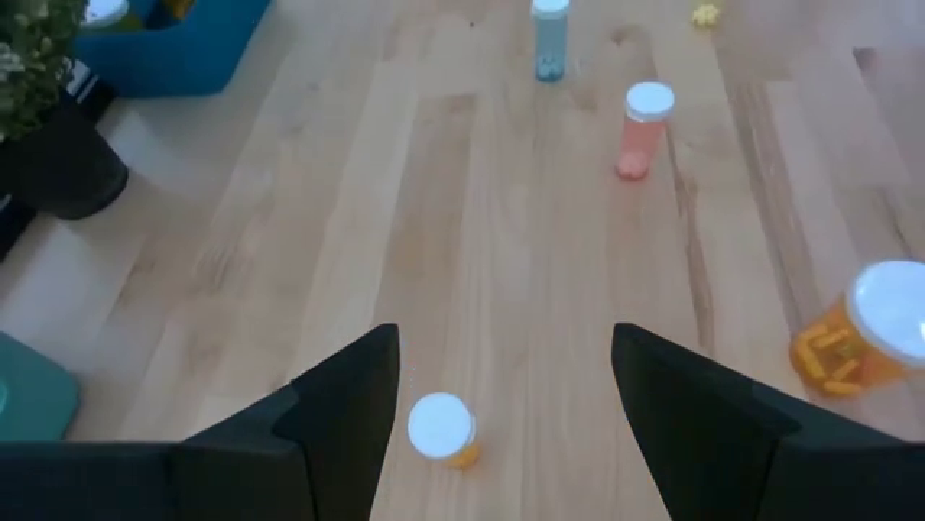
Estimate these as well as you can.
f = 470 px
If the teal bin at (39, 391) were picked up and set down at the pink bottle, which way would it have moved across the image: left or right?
right
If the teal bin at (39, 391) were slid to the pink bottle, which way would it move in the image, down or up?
up
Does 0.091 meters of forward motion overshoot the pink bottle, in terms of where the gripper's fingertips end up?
no
